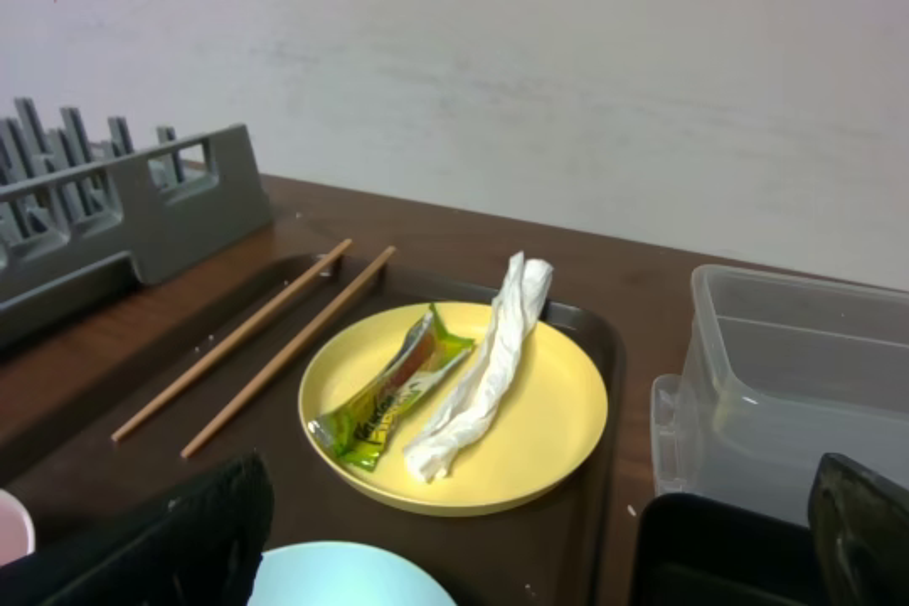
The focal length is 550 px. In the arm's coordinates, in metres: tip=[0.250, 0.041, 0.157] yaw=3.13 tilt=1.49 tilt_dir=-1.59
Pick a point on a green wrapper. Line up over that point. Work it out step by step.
Green wrapper: at (349, 430)
Where the gripper would land: below the picture
Offset right in the picture ≈ -0.092 m
Offset up in the picture ≈ 0.159 m
Picture right, in the arm's axes = (cos(yaw), sin(yaw)) = (cos(3.13), sin(3.13)) = (-1.000, 0.012)
Picture up, in the arm's axes = (-sin(yaw), cos(yaw)) = (-0.012, -1.000)
Move = offset right × picture right + offset up × picture up = -0.092 × (-1.000, 0.012) + 0.159 × (-0.012, -1.000) = (0.090, -0.160) m
Goal = tip + move = (0.250, 0.041) + (0.090, -0.160) = (0.340, -0.119) m
Distance to move = √(0.090² + (-0.160)²) = 0.184 m
Lined up before moving (within 0.02 m)? 0.184 ≥ 0.02, so no
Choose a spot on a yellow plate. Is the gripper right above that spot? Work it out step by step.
Yellow plate: at (541, 440)
Where the gripper would land: below the picture
Offset right in the picture ≈ 0.015 m
Offset up in the picture ≈ 0.178 m
Picture right, in the arm's axes = (cos(yaw), sin(yaw)) = (cos(3.13), sin(3.13)) = (-1.000, 0.012)
Picture up, in the arm's axes = (-sin(yaw), cos(yaw)) = (-0.012, -1.000)
Move = offset right × picture right + offset up × picture up = 0.015 × (-1.000, 0.012) + 0.178 × (-0.012, -1.000) = (-0.017, -0.178) m
Goal = tip + move = (0.250, 0.041) + (-0.017, -0.178) = (0.233, -0.137) m
Distance to move = √((-0.017)² + (-0.178)²) = 0.179 m
Lined up (within 0.02 m)? 0.179 ≥ 0.02, so no
